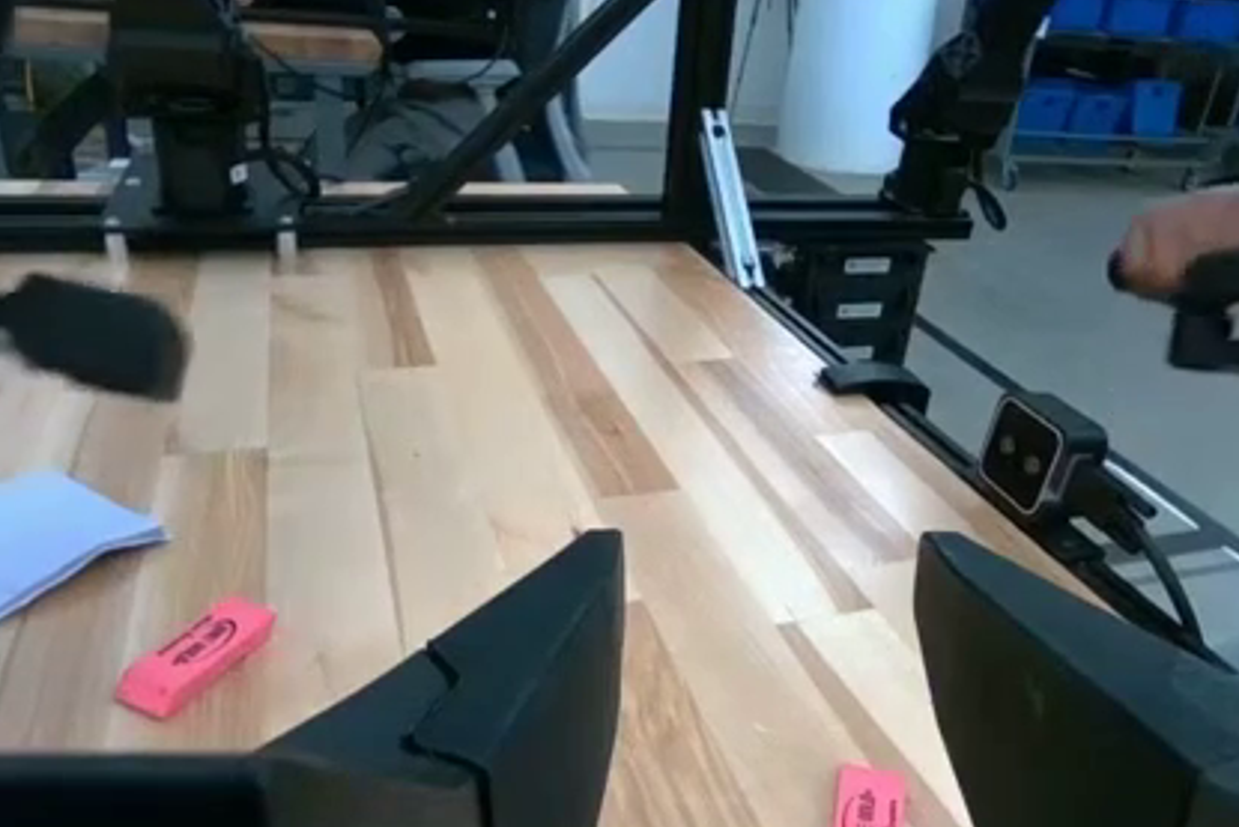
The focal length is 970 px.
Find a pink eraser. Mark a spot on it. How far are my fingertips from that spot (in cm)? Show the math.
Where the fingertips would meet: pixel (779, 579), depth ~ 11.0 cm
Pink eraser: pixel (228, 634), depth ~ 31.9 cm
Ahead = object depth - fingertip depth = 31.9 - 11.0 = 20.9 cm
Right of the fingertips ~ -16.3 cm
Down from the fingertips ~ 5.5 cm
Distance = sqrt(ahead**2 + right**2 + down**2) = sqrt(20.9**2 + (-16.3)**2 + 5.5**2) = 27.1 cm
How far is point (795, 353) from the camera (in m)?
0.611
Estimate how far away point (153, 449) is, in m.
0.429
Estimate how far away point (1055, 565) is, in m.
0.420
